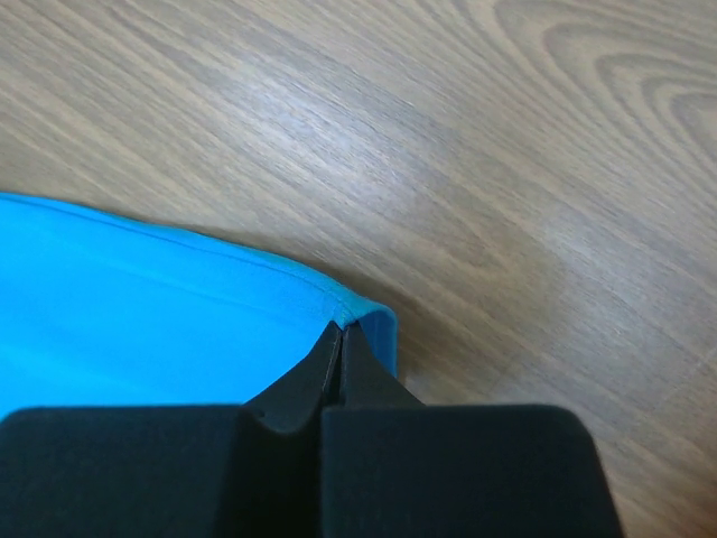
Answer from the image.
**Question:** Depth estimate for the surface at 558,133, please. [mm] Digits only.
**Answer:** 151

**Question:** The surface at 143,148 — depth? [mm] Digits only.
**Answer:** 198

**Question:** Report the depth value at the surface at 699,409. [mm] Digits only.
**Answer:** 150

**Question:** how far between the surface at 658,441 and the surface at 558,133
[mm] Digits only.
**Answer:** 114

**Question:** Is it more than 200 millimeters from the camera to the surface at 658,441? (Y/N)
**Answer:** N

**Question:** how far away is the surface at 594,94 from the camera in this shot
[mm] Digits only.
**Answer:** 147

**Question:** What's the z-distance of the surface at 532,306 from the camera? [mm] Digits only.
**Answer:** 161

